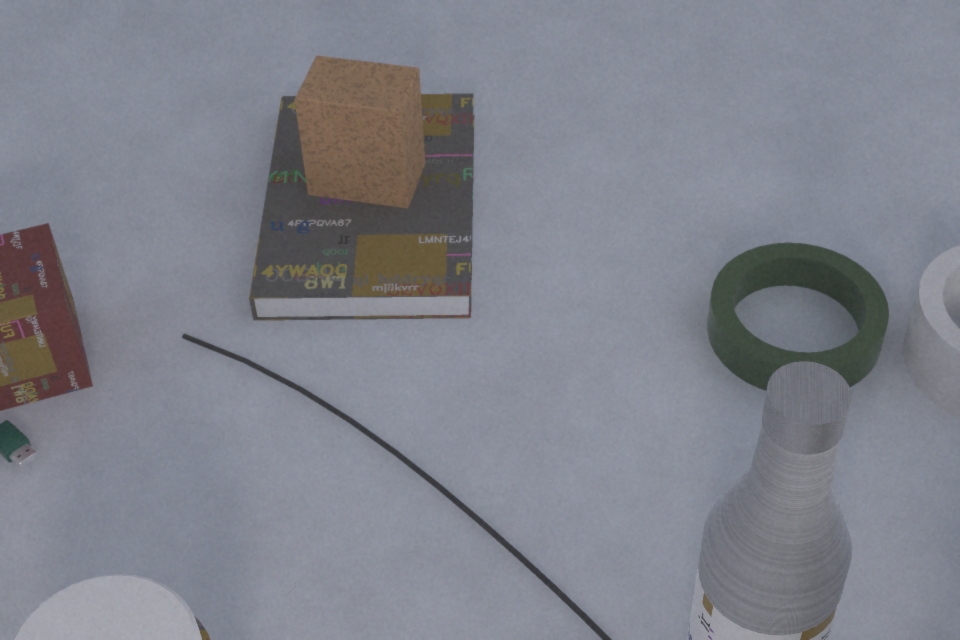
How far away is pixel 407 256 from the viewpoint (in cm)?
88.5

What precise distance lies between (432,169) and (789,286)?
236 millimetres

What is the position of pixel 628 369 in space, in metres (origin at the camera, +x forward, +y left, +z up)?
(0.845, -0.086, -0.029)

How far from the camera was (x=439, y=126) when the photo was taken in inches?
38.16

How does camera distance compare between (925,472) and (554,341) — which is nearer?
(925,472)

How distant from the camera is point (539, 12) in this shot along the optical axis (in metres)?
1.09

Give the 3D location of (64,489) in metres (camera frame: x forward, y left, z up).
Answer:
(0.796, 0.225, -0.092)

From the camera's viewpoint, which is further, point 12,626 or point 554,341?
point 554,341

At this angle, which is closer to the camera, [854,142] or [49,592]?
[49,592]

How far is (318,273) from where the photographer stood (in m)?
0.88

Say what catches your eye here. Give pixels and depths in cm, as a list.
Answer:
- box [361, 130]: 87.5 cm
- plug [15, 445]: 80.5 cm

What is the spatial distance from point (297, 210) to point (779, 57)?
0.37m

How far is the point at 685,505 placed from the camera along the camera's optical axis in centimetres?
77.9

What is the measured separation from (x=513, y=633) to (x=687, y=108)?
1.408ft

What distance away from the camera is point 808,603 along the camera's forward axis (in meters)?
0.58

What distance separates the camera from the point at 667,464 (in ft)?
2.62

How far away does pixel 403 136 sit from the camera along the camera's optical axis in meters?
0.87

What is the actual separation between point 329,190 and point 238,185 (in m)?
0.08
